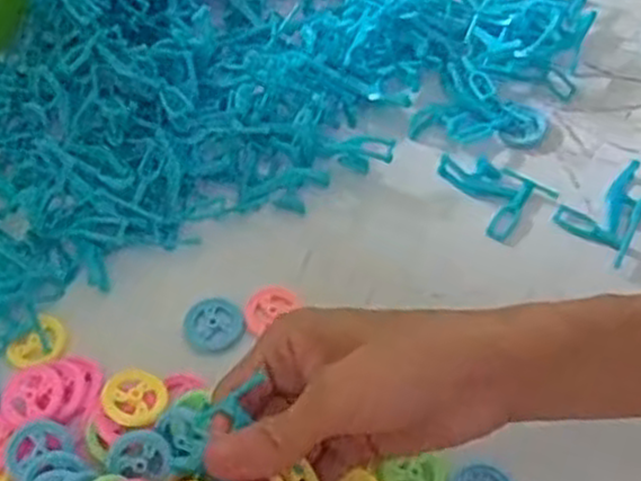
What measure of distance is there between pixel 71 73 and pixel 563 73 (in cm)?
29.1

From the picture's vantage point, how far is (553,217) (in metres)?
0.452

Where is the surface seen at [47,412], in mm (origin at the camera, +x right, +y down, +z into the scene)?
(-128, 81, 390)

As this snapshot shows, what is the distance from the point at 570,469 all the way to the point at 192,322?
0.198 meters

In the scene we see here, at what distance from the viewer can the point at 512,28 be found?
1.667 ft

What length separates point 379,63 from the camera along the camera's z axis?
1.615 feet

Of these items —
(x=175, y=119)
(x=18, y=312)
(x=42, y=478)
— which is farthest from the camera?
(x=175, y=119)

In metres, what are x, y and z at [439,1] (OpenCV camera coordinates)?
(0.074, -0.148, 0.518)

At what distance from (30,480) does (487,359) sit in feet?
0.683

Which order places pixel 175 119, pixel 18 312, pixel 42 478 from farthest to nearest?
1. pixel 175 119
2. pixel 18 312
3. pixel 42 478

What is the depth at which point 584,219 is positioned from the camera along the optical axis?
450 mm

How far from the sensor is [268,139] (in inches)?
18.44

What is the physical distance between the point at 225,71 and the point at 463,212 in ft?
0.541

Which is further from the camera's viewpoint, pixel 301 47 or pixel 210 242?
pixel 301 47

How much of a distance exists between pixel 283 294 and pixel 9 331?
0.138m

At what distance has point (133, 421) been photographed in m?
0.377

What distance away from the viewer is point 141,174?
0.446 m

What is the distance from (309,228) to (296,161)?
0.130 feet

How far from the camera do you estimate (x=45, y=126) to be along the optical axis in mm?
474

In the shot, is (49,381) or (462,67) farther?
(462,67)

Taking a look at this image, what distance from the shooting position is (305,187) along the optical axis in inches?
18.15

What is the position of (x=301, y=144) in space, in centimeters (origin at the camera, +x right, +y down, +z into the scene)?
(-1.1, -5.4, 46.6)

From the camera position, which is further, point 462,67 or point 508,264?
point 462,67
